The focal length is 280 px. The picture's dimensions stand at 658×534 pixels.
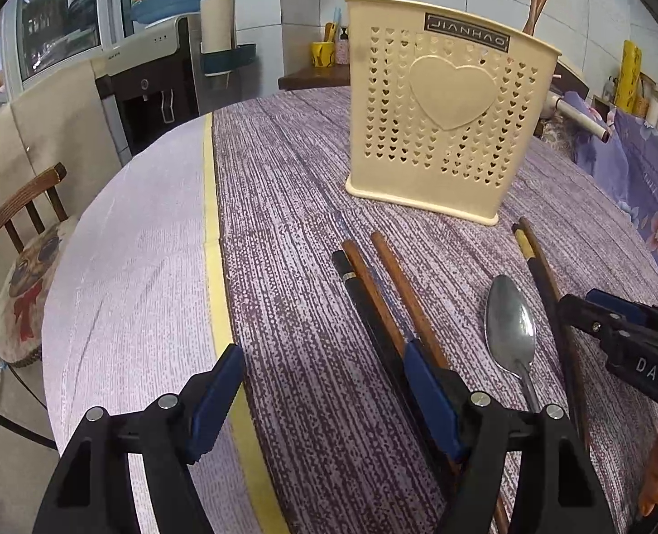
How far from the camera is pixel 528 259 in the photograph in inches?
6.75

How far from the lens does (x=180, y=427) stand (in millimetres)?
62

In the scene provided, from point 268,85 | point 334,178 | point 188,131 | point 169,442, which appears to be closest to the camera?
point 169,442

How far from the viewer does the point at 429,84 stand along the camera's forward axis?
0.450 ft

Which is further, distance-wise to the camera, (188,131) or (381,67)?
(188,131)

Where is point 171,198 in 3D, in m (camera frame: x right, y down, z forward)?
(-0.144, -0.064, 0.220)

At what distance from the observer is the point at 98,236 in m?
0.190

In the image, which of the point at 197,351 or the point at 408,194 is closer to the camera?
the point at 197,351

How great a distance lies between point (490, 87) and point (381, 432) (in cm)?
20.0

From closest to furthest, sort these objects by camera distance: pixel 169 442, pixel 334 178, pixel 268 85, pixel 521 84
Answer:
pixel 169 442
pixel 521 84
pixel 334 178
pixel 268 85

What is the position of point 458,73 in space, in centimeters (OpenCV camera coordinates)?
(7.9, -11.8, 12.5)

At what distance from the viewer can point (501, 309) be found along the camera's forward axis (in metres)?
0.125

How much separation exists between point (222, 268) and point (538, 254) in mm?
231

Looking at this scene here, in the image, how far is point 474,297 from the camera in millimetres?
152

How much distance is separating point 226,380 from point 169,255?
11.9 centimetres

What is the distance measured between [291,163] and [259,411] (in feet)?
0.732

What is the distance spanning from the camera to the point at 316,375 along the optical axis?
0.121 meters

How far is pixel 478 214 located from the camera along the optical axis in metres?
0.199

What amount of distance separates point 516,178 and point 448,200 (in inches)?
6.16

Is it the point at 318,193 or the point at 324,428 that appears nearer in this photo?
the point at 324,428

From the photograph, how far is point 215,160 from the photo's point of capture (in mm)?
265

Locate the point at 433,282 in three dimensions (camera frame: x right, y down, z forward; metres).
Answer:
(0.063, 0.009, 0.160)

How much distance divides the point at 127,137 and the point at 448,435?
1029 mm
